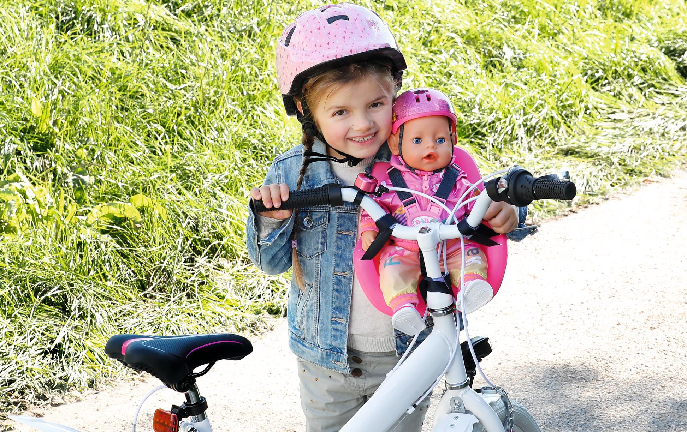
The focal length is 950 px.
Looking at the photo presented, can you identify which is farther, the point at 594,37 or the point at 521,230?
the point at 594,37

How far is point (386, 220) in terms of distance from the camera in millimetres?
2086

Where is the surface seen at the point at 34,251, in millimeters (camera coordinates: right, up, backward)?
(-1356, -154, -4192)

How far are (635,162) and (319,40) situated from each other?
4378mm

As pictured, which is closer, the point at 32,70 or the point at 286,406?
the point at 286,406

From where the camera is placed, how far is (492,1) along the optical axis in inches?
295

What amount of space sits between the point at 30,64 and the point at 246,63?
1.28m

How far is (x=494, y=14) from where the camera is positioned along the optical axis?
24.2 feet

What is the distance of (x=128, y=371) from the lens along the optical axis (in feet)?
12.9

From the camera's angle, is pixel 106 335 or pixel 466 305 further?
pixel 106 335

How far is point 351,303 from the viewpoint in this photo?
236 cm

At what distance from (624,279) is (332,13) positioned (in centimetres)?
312

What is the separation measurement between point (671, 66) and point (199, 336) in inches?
249

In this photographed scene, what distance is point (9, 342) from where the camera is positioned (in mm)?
3812

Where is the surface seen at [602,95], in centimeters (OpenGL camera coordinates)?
(191, 89, -693)

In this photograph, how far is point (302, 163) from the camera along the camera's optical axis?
2.30 metres

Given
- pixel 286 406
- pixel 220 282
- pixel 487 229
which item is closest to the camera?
pixel 487 229

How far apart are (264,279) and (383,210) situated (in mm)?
2486

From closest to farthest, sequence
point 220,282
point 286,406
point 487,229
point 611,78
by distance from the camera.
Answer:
point 487,229 → point 286,406 → point 220,282 → point 611,78

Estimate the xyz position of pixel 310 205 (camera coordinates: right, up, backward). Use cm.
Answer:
(-7, 2, -209)

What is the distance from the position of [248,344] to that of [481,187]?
2.04 ft

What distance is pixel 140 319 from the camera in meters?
4.15

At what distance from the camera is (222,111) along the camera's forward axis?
5.37 m
